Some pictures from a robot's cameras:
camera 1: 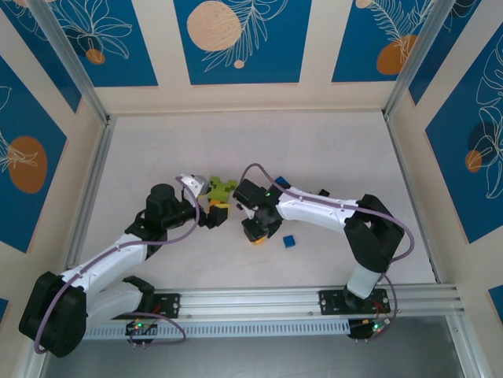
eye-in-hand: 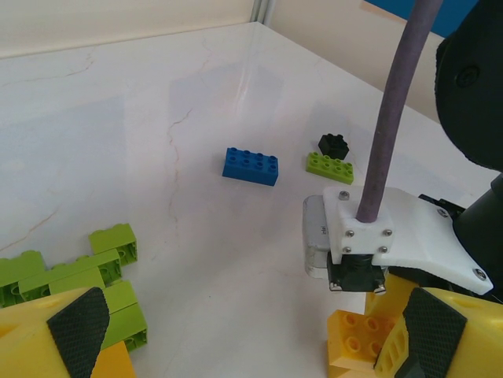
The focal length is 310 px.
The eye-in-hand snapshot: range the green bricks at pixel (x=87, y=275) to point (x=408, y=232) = 0.207 m
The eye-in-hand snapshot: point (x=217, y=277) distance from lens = 0.274 m
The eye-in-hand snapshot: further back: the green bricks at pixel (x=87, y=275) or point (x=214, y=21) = point (x=214, y=21)
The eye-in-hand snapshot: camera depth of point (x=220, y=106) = 0.465 m
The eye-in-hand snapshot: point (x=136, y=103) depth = 0.419 m
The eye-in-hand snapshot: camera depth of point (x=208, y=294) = 0.261 m
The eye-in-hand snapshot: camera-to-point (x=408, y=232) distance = 0.142 m
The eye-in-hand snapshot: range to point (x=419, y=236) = 0.142 m
